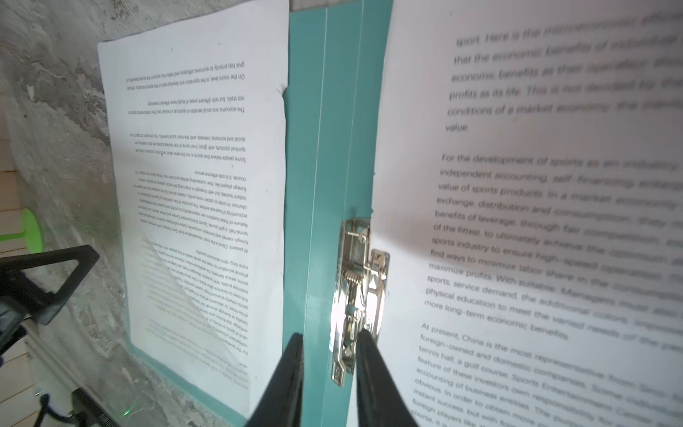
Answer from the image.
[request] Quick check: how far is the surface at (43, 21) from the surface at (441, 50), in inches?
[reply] 16.5in
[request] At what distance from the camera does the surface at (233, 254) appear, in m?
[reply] 0.185m
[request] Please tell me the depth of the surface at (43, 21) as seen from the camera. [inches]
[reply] 10.4in
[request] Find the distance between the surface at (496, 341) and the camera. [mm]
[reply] 117mm
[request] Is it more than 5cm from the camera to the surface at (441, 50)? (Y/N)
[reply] Y
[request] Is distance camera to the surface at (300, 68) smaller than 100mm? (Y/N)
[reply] N
